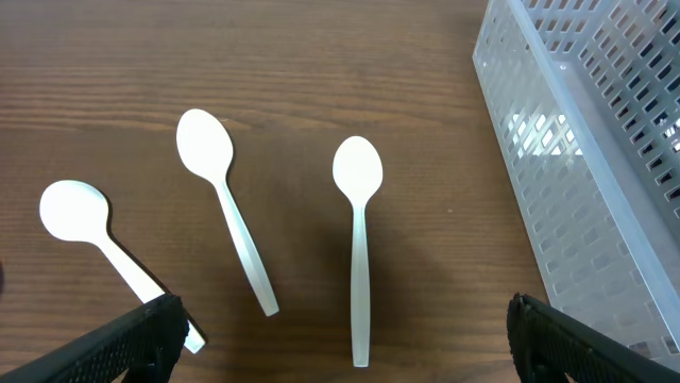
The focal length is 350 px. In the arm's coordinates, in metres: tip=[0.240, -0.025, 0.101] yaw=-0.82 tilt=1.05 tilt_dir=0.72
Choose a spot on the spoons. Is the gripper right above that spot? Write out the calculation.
Spoons: at (358, 171)
Spot straight below the gripper: (330, 369)
Error right in the picture: about 0.018 m
Error up in the picture: about 0.132 m
Picture right, in the arm's axes = (cos(yaw), sin(yaw)) = (cos(-0.82), sin(-0.82)) = (0.682, -0.731)
Picture up, in the arm's axes = (-sin(yaw), cos(yaw)) = (0.731, 0.682)
Move = error right * picture right + error up * picture up = 0.018 * (0.682, -0.731) + 0.132 * (0.731, 0.682) = (0.109, 0.077) m
Goal = tip + move = (0.240, -0.025) + (0.109, 0.077) = (0.349, 0.052) m
Length of the move = sqrt(0.109^2 + 0.077^2) = 0.133 m
Lined up (within 0.02 m)? 0.133 >= 0.02, so no
